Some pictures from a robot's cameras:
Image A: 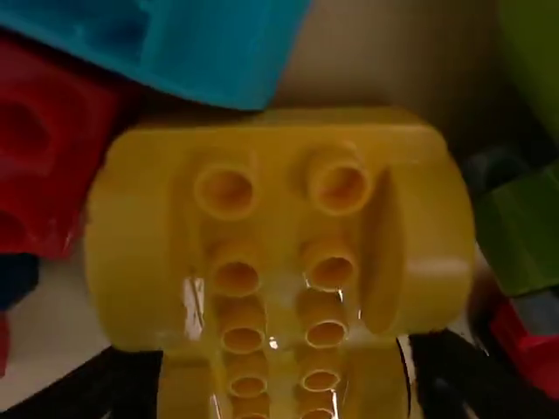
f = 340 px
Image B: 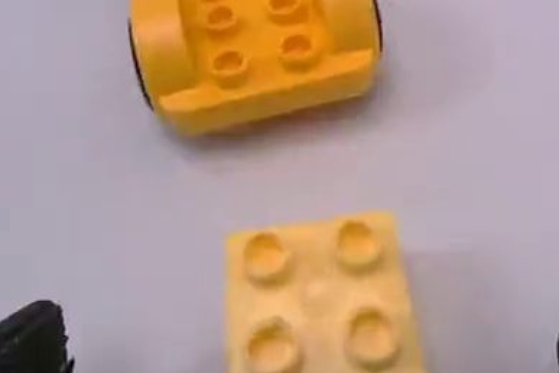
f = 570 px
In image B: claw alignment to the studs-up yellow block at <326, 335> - right 2 millimetres and down 2 millimetres
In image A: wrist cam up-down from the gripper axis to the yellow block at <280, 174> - up 54 millimetres
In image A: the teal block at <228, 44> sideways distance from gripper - left 8 millimetres
